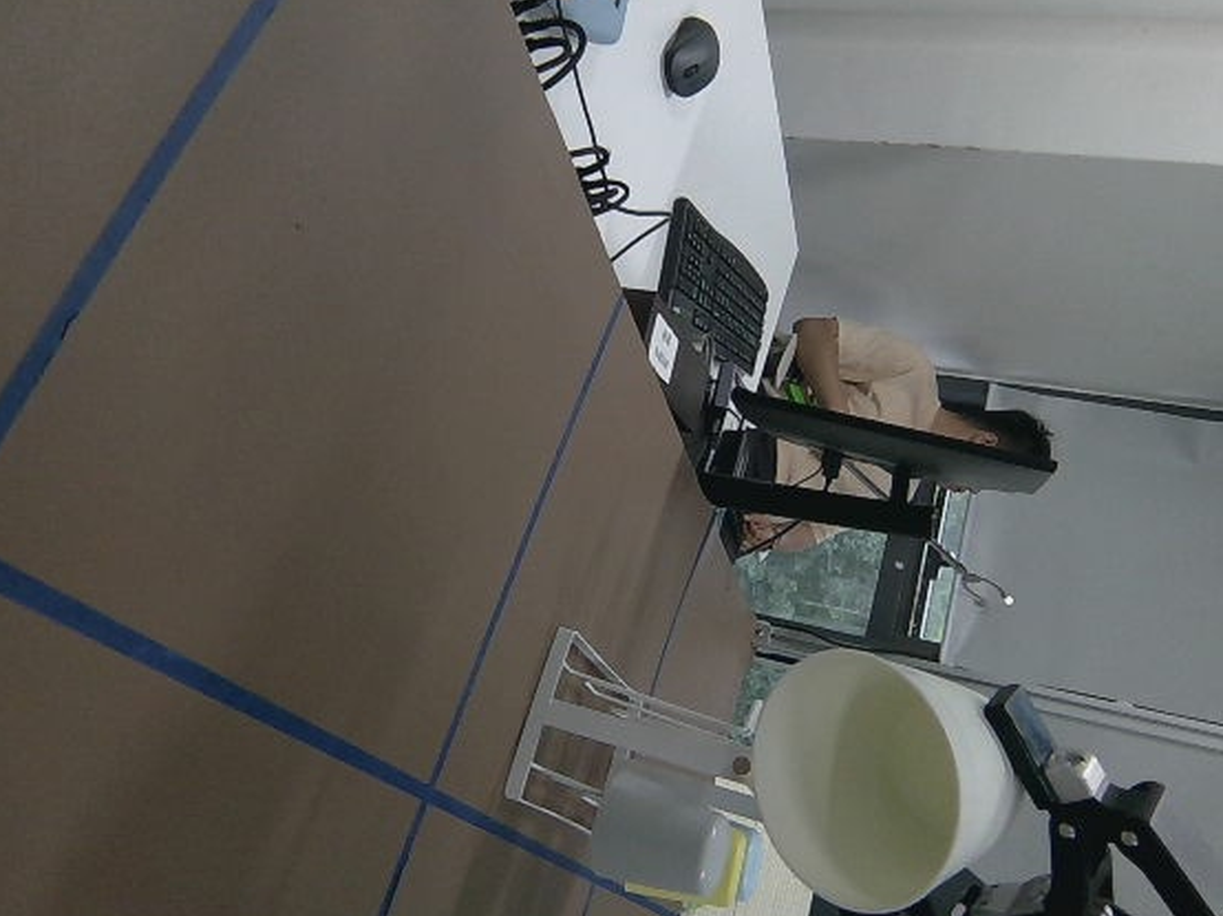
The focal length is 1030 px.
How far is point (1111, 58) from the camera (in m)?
2.246
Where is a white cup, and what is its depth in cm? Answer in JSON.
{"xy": [839, 725], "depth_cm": 43.3}
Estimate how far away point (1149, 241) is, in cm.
232.0
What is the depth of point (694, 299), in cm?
125.7
